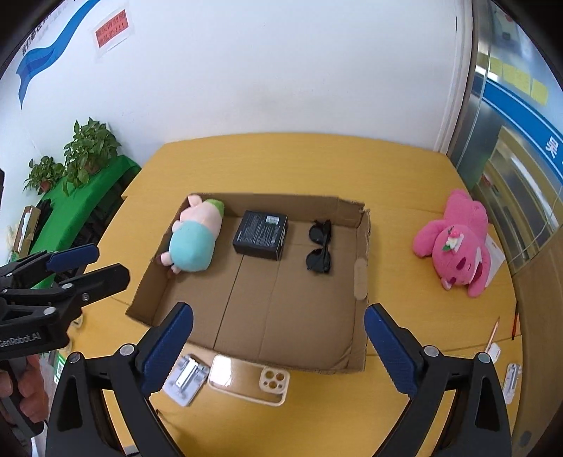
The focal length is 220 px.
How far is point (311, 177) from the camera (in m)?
0.637
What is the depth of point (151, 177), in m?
0.761
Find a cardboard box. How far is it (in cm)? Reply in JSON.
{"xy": [266, 311], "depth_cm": 41.1}
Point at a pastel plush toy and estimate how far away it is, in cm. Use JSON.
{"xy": [196, 230], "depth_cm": 43.1}
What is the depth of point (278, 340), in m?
0.377
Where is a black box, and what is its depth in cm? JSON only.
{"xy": [260, 233], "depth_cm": 46.8}
